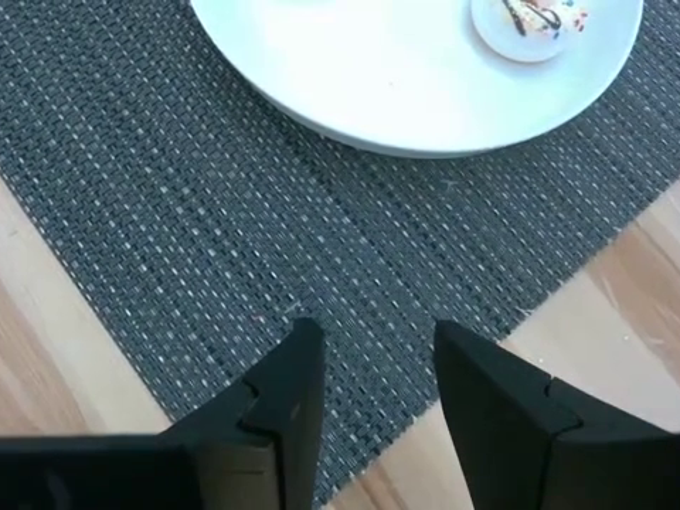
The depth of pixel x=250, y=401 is 0.07 m.
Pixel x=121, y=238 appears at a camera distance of 0.17 m.
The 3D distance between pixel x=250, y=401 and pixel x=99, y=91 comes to 0.17 m.
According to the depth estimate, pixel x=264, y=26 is 0.19 m from the camera.
